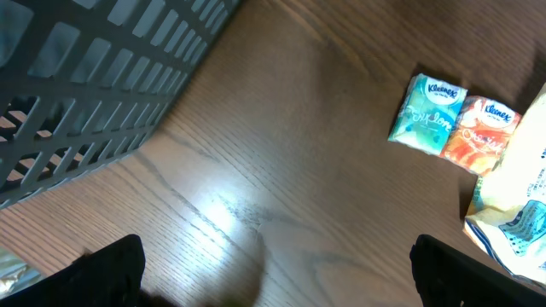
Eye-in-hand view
(1) How wide does the teal packet at (435, 98) measure (cm)?
Solution: 5.4 cm
(2) What distance separates the grey basket from the camera (cm)?
Solution: 15.2 cm
